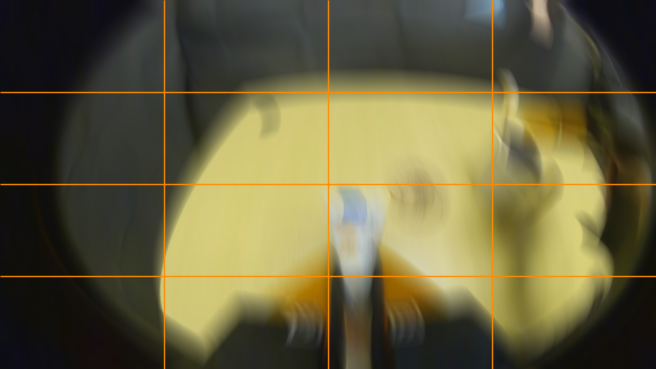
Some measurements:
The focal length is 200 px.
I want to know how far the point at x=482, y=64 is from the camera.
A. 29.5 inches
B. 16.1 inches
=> B
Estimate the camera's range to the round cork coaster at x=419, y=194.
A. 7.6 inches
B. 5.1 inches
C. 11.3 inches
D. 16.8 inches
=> C
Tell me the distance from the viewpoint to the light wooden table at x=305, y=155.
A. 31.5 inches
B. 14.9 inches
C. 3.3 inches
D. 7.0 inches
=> B
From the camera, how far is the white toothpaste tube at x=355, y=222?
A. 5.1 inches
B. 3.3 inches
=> A
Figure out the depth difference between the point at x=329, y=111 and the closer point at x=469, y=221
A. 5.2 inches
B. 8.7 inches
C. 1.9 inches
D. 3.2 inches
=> B
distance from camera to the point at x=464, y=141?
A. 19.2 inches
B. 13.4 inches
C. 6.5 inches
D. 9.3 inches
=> B
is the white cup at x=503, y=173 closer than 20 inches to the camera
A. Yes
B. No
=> A
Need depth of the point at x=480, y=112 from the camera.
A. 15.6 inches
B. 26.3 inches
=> A
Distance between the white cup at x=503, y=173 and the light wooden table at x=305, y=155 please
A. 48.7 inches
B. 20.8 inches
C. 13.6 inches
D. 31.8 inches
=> C
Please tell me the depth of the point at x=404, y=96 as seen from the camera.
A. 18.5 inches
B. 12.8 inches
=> A
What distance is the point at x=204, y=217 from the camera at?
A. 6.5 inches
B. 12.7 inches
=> B
